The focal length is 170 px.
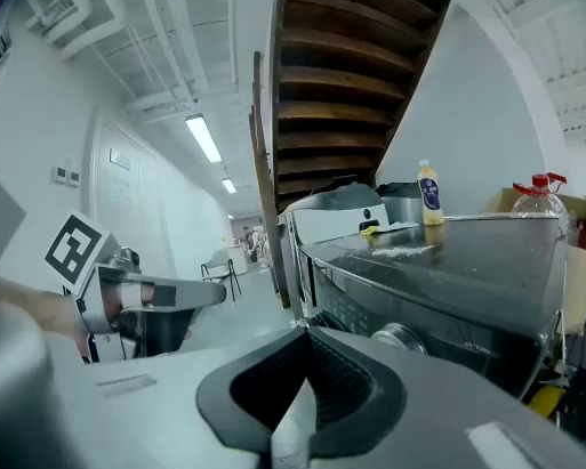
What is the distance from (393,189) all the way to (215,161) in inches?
106.24

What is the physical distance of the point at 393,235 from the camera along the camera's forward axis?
15.64 inches

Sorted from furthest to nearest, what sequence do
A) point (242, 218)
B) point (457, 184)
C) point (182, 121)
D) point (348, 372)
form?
point (242, 218) → point (182, 121) → point (457, 184) → point (348, 372)

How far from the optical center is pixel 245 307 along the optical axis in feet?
6.87

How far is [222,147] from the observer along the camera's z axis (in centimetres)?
275.5

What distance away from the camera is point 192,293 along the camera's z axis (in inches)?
5.85

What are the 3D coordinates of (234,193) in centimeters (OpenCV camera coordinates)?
(-140.4, -99.2, 407.0)

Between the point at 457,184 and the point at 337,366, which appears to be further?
the point at 457,184

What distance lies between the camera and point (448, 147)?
2.952 feet

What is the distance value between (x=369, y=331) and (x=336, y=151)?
1.70m

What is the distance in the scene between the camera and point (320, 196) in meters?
0.81

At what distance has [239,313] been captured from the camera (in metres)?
1.95

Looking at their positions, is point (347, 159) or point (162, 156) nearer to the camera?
point (347, 159)

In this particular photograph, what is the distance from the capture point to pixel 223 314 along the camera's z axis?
198.3 centimetres

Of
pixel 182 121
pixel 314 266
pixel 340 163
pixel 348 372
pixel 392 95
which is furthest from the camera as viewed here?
pixel 182 121

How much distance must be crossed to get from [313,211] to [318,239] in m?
0.13

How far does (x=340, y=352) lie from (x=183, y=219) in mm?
2795

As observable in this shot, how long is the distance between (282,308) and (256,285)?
3.789ft

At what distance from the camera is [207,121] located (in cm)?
202.6

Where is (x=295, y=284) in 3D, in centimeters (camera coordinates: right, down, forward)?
(1.2, 31.9, 106.6)

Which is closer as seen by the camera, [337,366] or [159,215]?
[337,366]

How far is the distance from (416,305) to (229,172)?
13.977 feet

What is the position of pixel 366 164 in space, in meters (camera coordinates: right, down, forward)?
(0.785, -0.776, 1.732)
